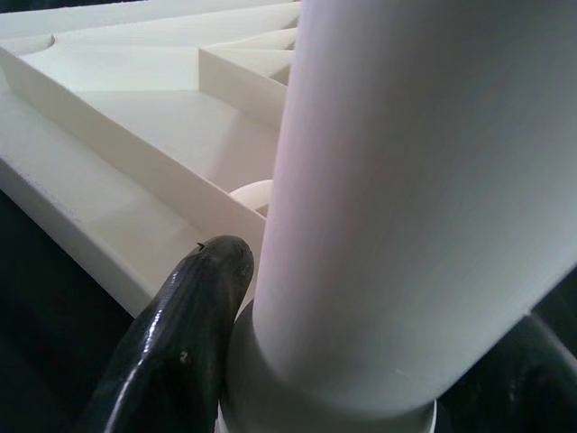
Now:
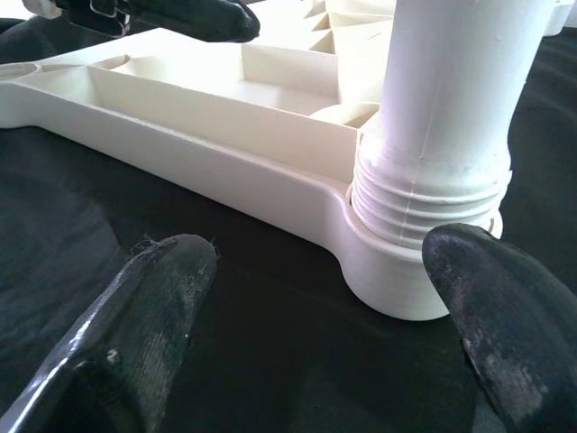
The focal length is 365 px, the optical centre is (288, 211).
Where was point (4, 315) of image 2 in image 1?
out of view
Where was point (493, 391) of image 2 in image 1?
on the gripper
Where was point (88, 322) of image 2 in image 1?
on the gripper
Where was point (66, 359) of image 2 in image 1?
on the gripper
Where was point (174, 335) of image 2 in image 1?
on the gripper
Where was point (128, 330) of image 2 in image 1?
on the gripper
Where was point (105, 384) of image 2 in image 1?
on the gripper
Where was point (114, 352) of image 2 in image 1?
on the gripper
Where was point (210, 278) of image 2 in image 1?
on the gripper
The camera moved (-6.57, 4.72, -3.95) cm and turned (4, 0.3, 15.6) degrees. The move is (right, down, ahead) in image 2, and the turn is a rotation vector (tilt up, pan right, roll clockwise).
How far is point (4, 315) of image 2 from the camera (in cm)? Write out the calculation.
In image 1: out of view, so can't triangulate
Depth by eye: about 17.0 cm
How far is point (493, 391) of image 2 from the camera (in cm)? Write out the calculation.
In image 1: it moves with the camera, so can't triangulate
Depth by eye: about 6.7 cm
